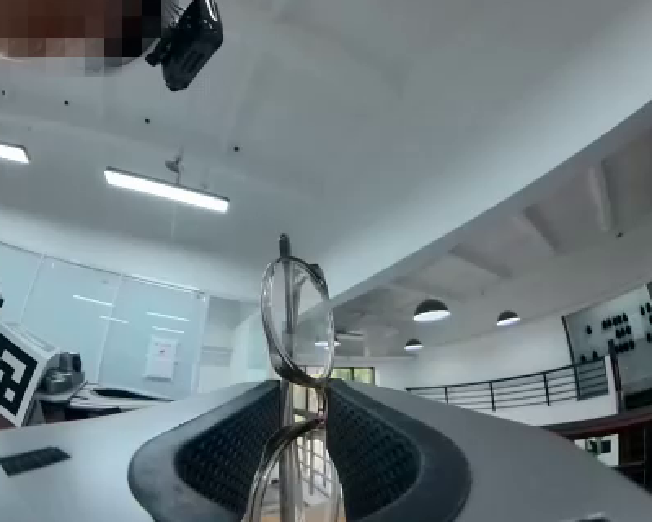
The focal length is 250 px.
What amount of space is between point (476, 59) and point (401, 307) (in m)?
7.86

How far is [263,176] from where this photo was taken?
143.27 inches

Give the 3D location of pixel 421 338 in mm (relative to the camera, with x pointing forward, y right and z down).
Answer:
(9417, 3850, 3111)

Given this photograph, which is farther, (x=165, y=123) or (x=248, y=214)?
(x=248, y=214)

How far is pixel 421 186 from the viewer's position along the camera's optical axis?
2.19 metres

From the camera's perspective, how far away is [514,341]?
6.73m

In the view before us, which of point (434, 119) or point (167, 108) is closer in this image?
point (434, 119)

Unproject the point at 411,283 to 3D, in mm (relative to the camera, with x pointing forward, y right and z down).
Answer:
(7041, 2508, 646)

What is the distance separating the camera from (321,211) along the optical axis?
3.88m

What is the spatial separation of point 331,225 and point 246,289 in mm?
1763

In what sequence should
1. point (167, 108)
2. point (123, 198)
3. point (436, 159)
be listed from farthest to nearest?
point (123, 198)
point (167, 108)
point (436, 159)

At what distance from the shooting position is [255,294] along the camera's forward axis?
3981 mm

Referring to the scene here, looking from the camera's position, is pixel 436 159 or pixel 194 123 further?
pixel 194 123

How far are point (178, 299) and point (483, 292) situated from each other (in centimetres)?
874.4

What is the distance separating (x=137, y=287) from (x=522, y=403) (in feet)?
33.66

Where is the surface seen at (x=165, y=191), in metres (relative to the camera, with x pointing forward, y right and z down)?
(2.410, -1.805, -0.785)

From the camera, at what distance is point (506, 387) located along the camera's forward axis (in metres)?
6.54

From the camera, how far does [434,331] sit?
8999 millimetres

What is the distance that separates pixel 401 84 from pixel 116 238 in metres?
4.59

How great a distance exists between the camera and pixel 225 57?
2.17 m

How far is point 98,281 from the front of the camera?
9.114 feet

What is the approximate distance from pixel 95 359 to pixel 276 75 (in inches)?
168.31

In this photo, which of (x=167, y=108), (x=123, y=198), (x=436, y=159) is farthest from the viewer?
(x=123, y=198)
